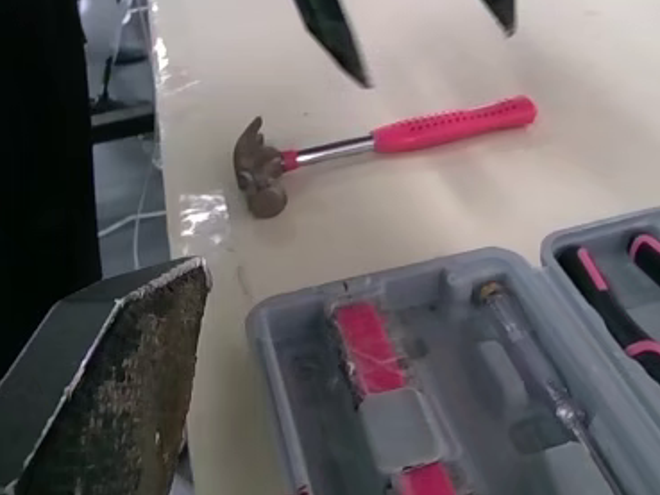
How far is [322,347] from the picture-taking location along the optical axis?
27.8 centimetres

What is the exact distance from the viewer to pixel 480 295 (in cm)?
28.5

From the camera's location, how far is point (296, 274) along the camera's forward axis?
12.77 inches

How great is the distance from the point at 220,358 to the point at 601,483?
15.4 centimetres

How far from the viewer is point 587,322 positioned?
262 millimetres

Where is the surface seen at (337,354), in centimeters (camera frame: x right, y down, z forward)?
(0.3, 4.2, 26.9)

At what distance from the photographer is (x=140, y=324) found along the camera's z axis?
78mm

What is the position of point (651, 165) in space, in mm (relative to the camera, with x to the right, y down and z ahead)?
(175, -45, 364)

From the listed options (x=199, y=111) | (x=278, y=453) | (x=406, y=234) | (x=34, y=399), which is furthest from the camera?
(x=199, y=111)

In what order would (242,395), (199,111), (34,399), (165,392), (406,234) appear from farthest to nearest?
(199,111) → (406,234) → (242,395) → (165,392) → (34,399)

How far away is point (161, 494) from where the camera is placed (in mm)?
82

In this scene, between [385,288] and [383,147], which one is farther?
[383,147]

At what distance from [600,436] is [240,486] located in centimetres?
12.5

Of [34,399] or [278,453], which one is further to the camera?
[278,453]

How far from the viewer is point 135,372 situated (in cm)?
7.5

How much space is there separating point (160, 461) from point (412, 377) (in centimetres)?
18.3

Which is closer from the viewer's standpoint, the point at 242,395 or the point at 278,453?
the point at 278,453

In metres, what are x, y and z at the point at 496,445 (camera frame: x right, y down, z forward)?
(0.058, 0.070, 0.239)

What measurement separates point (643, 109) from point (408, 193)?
0.165 metres

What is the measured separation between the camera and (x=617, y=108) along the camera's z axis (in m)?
0.410

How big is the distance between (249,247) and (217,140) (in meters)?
0.102

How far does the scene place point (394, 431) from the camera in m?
0.234

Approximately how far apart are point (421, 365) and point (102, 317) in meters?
0.211
